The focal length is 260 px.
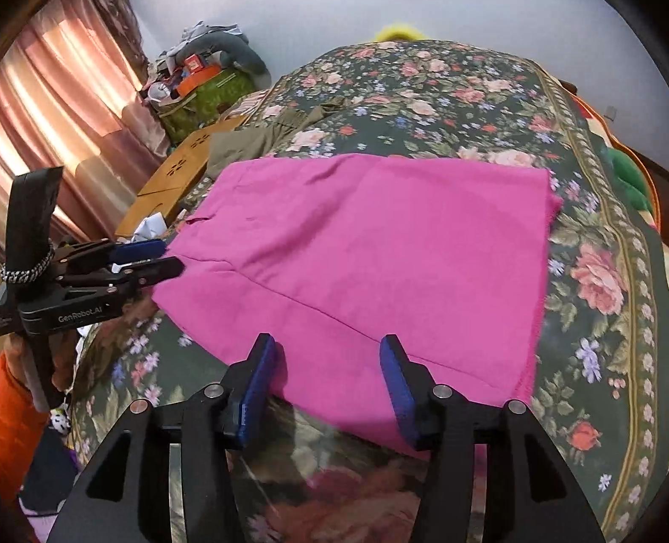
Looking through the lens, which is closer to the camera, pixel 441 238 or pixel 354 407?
pixel 354 407

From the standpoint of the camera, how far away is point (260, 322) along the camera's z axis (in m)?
0.130

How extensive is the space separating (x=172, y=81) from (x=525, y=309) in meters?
2.025

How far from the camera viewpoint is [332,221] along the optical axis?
0.622 feet

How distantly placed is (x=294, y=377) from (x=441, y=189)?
178 millimetres

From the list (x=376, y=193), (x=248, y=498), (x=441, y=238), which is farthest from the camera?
(x=376, y=193)

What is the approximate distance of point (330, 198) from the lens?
0.204 m

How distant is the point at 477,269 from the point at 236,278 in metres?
0.148

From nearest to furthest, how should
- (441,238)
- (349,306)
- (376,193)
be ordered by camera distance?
(349,306)
(441,238)
(376,193)

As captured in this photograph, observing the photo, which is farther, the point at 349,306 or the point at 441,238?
the point at 441,238

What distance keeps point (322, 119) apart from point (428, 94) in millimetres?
193

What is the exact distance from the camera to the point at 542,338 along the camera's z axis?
0.120m

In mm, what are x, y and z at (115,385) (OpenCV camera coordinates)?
(-144, 74, 115)

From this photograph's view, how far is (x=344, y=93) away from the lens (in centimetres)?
51.4

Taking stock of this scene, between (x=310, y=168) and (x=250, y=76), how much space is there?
1705mm

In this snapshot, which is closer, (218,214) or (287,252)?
(287,252)

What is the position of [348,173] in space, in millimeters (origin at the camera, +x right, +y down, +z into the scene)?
(13, -90, 231)

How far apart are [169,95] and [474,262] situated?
1.851 metres

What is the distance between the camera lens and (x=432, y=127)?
0.936 ft

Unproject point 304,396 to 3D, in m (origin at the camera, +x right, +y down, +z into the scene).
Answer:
(-0.013, 0.054, 0.103)

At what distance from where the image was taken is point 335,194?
0.684ft

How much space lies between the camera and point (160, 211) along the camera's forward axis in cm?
55.5

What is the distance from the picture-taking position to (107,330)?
161 mm
